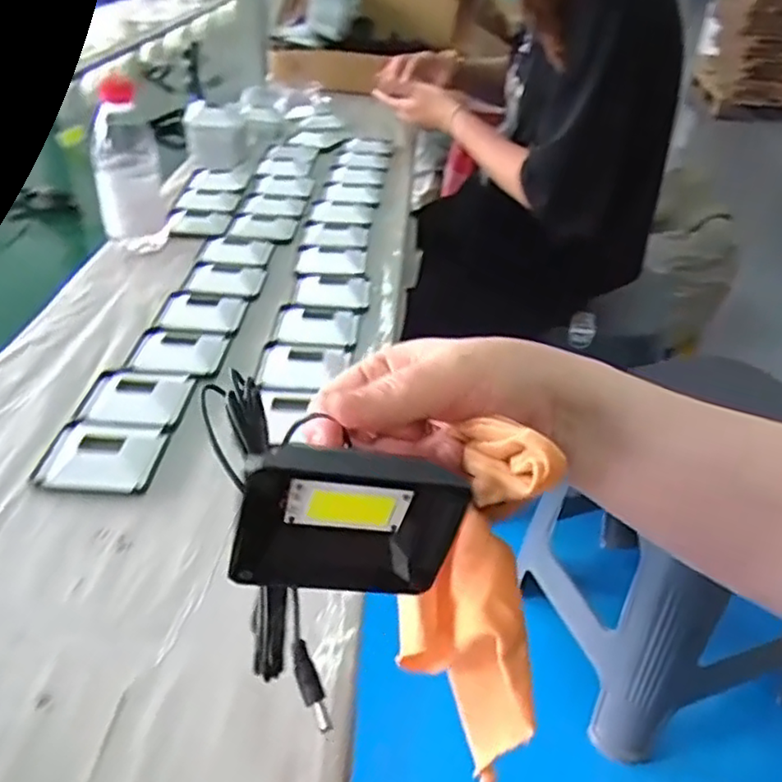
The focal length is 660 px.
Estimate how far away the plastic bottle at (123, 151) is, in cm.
69.1
